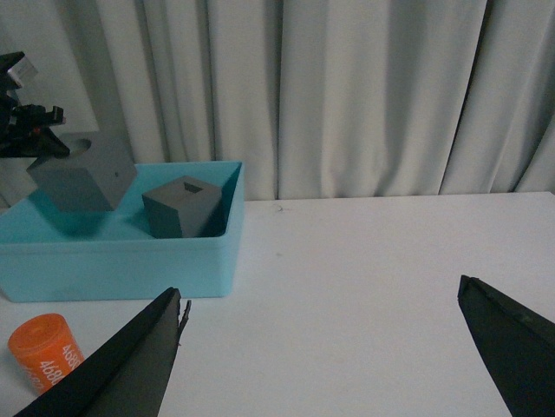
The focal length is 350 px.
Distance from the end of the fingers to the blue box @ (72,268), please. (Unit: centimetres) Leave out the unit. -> 42.0
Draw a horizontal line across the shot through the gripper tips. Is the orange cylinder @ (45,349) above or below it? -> below
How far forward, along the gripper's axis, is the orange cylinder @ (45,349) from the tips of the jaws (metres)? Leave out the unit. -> 0.128
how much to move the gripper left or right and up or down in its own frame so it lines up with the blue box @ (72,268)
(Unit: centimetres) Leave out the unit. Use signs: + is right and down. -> [-26.4, 20.3]
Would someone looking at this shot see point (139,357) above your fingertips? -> no
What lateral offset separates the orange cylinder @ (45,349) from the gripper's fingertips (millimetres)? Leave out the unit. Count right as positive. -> -218
